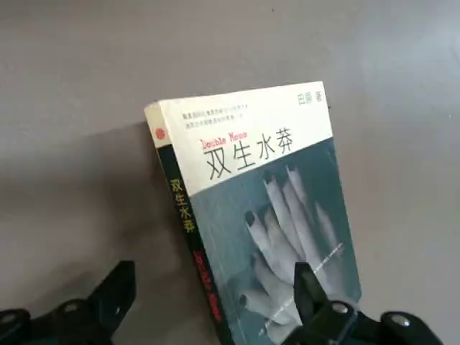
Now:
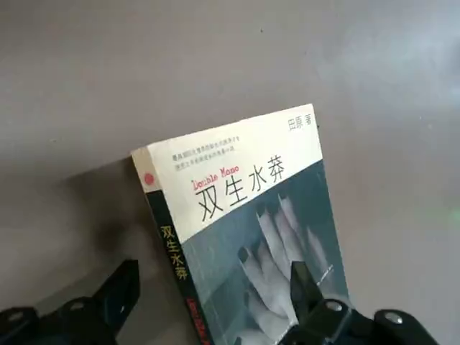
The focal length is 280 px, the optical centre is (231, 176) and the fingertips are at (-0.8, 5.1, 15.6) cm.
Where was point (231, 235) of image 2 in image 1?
[238, 197]
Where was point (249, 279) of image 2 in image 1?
[255, 243]
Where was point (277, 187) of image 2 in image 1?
[285, 158]
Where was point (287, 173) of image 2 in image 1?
[295, 146]
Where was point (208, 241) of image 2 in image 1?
[215, 199]
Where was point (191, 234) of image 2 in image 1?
[199, 189]
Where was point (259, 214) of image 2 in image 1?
[267, 181]
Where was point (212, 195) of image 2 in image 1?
[220, 157]
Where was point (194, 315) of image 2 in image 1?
[201, 269]
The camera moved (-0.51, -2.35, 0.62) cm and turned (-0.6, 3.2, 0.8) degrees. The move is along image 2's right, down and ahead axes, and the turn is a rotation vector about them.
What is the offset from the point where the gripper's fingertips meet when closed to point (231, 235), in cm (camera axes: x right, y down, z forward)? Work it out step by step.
Match in image 1: (238, 197)
Lens distortion: small
Without the rotation = (238, 197) rotated by (0.6, -3.2, -0.8) degrees = (223, 194)
Shift in y = 194 − 235 = -41 px
Pixels from centre = 194 − 176 = 18 px
Depth = (focal length × move down − pixels from centre × move ahead) ÷ shift = (280 × (-2.35) − 18 × 0.62) ÷ (-41) = (-658 − 11.16) ÷ (-41) = -669.16 ÷ (-41) = 16.3 cm
Right of the camera = (x − centre x) × depth ÷ focal length = (231 − 231) × 16.3 ÷ 280 = 0.0 cm
Down from the camera = (y − centre y) × depth ÷ focal length = (235 − 176) × 16.3 ÷ 280 = 3.4 cm
Offset = (right, down, depth) − fingertips = (0.0, 3.4, 16.3) − (-0.8, 5.1, 15.6) = (0.8, -1.7, 0.7) cm
Between the fingers? maybe
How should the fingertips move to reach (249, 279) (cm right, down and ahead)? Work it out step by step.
Match in image 1: (255, 243)
Lens distortion: small
Without the rotation = (255, 243) rotated by (0.6, -3.2, -0.8) degrees = (240, 239)
Shift in y = 239 − 279 = -40 px
Pixels from centre = 239 − 176 = 63 px
Depth = (focal length × move down − pixels from centre × move ahead) ÷ shift = (280 × (-2.35) − 63 × 0.62) ÷ (-40) = (-658 − 39.06) ÷ (-40) = -697.06 ÷ (-40) = 17.4 cm
Right of the camera = (x − centre x) × depth ÷ focal length = (249 − 231) × 17.4 ÷ 280 = 1.1 cm
Down from the camera = (y − centre y) × depth ÷ focal length = (279 − 176) × 17.4 ÷ 280 = 6.4 cm
Offset = (right, down, depth) − fingertips = (1.1, 6.4, 17.4) − (-0.8, 5.1, 15.6) = (1.9, 1.3, 1.8) cm
Between the fingers? no
